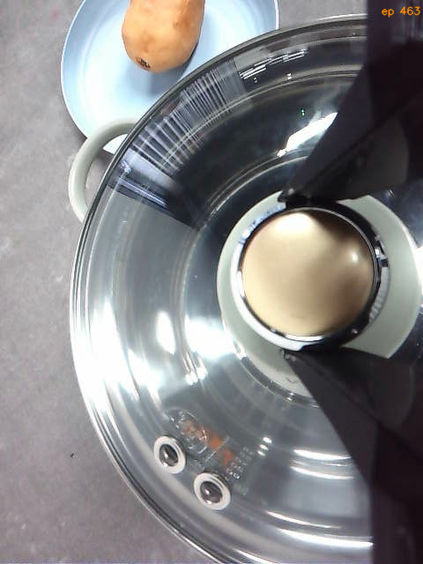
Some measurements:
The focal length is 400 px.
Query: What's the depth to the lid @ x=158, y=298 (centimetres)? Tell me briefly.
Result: Approximately 20 centimeters.
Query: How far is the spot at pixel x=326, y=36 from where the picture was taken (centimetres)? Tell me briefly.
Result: 18 centimeters.
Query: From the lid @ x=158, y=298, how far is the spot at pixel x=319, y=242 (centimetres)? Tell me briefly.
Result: 11 centimeters or so.
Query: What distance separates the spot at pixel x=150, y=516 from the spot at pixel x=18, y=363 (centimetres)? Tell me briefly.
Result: Around 18 centimeters, point to point.
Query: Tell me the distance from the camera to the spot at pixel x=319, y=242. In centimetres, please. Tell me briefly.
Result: Close to 11 centimeters.
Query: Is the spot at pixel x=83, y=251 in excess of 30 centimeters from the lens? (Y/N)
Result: N.
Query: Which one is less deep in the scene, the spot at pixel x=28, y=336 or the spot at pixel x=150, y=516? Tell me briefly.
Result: It looks like the spot at pixel x=150, y=516 is nearer.
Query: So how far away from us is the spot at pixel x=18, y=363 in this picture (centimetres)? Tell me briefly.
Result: The spot at pixel x=18, y=363 sits about 38 centimeters away.
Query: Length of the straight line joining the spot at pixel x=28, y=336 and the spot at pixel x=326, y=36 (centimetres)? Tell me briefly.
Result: Looks like 35 centimeters.
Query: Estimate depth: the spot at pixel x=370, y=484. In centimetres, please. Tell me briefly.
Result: Maybe 7 centimeters.
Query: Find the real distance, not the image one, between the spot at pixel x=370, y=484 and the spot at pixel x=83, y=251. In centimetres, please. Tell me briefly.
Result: About 16 centimeters, straight-line.
